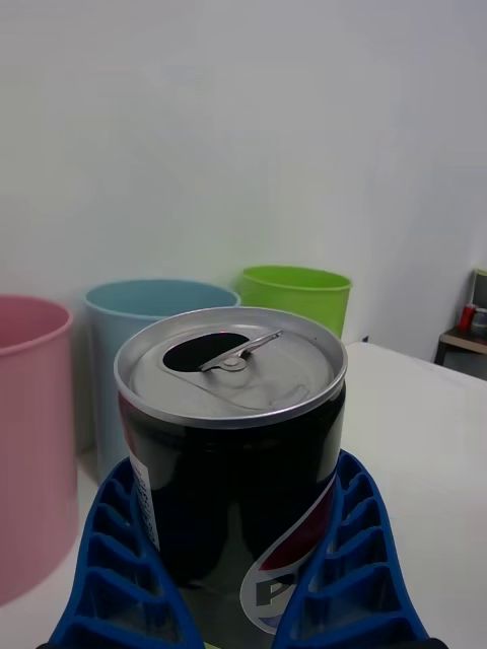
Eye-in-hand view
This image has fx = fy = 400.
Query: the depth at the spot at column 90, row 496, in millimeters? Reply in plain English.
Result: It's 447 mm away.
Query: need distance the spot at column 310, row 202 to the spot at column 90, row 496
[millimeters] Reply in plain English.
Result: ~564 mm
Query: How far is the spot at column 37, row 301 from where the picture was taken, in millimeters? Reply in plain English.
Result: Around 384 mm.
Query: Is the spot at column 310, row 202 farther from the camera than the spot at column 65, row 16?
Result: Yes
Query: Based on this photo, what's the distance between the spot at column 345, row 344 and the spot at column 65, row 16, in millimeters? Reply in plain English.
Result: Best guess: 792 mm.
